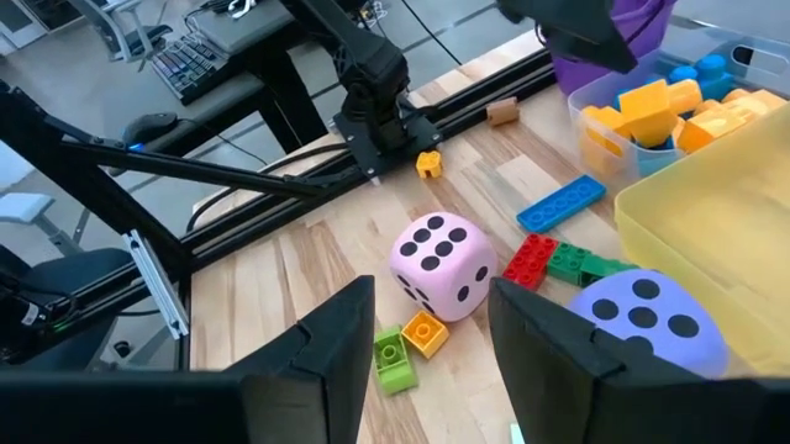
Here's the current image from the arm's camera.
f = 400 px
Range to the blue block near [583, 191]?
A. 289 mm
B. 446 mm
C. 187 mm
B. 446 mm
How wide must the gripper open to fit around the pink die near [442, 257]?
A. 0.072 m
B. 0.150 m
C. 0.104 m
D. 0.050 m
C. 0.104 m
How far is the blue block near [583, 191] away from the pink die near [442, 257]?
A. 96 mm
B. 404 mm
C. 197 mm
C. 197 mm
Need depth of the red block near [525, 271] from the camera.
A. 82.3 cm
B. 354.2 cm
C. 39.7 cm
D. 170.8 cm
C. 39.7 cm
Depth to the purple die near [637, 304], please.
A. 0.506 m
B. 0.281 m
B. 0.281 m
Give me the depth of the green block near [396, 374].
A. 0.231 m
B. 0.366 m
B. 0.366 m
